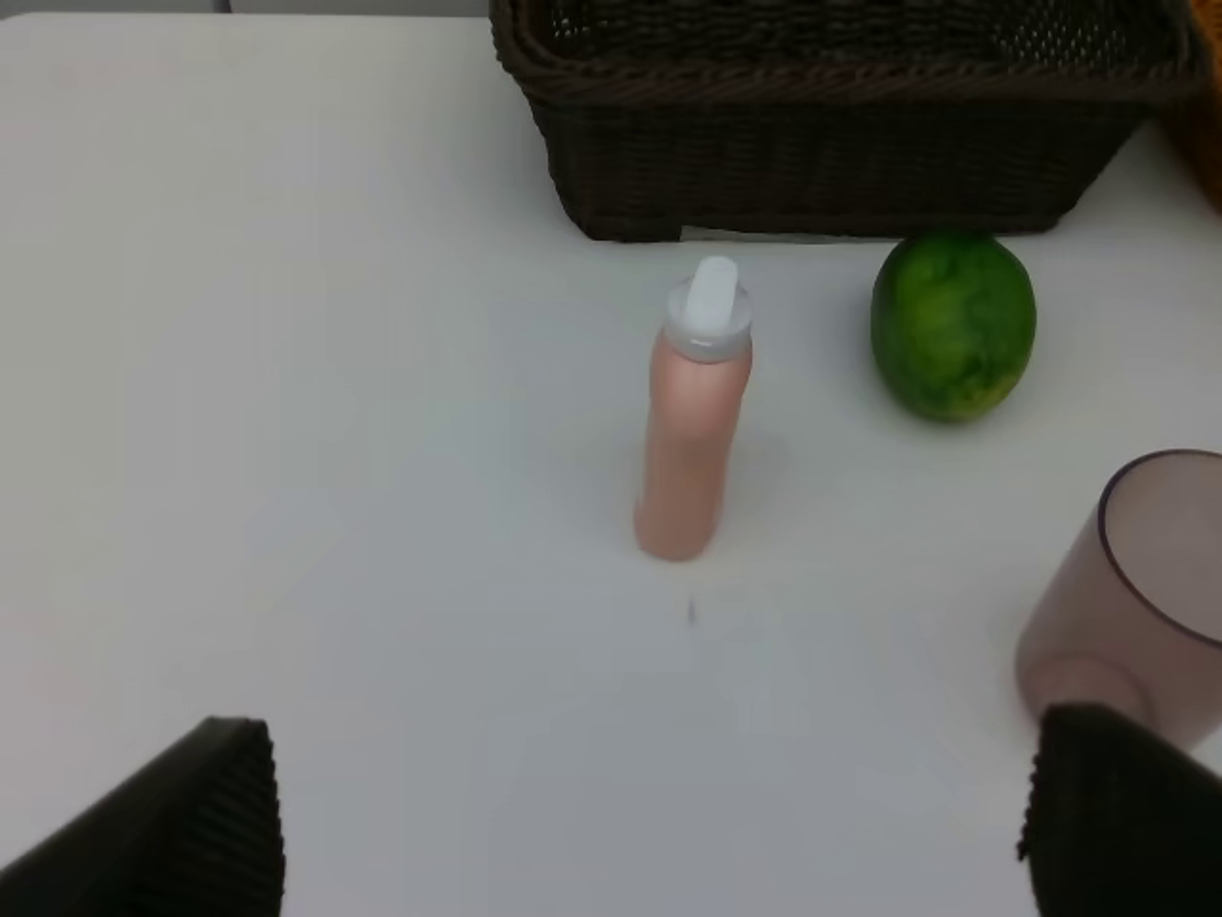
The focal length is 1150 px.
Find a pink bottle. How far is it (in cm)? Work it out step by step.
Position in the image: (692, 421)
Endpoints: (650, 400), (738, 418)
Apparent span = √((738 - 650)² + (418 - 400)²) = 90 px
Real span ≈ 2.9 cm
Depth = focal length · real span / apparent span = 1150 · 2.9 / 90 = 37.1 cm
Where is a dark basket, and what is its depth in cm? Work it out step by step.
Position in the image: (841, 115)
Endpoints: (535, 121), (1144, 121)
Apparent span = 1144 - 535 = 609 px
Real span ≈ 25.2 cm
Depth = focal length · real span / apparent span = 1150 · 25.2 / 609 = 47.6 cm
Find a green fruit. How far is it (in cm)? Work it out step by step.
Position in the image: (953, 325)
Endpoints: (953, 234), (953, 423)
Apparent span = 423 - 234 = 189 px
Real span ≈ 7.5 cm
Depth = focal length · real span / apparent span = 1150 · 7.5 / 189 = 45.6 cm
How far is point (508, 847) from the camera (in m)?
0.368
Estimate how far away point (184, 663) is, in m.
0.397
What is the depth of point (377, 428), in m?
0.461
